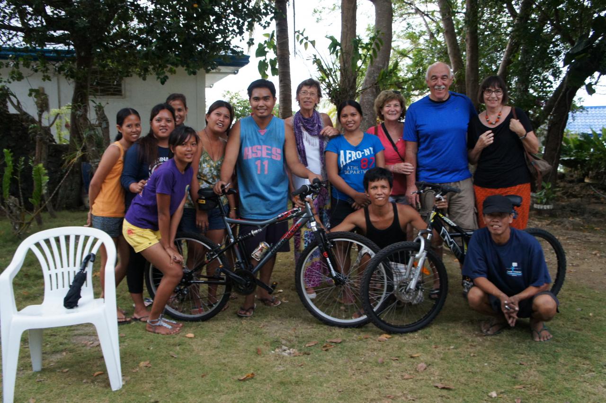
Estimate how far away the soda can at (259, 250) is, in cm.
427.3
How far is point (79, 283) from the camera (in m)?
3.21
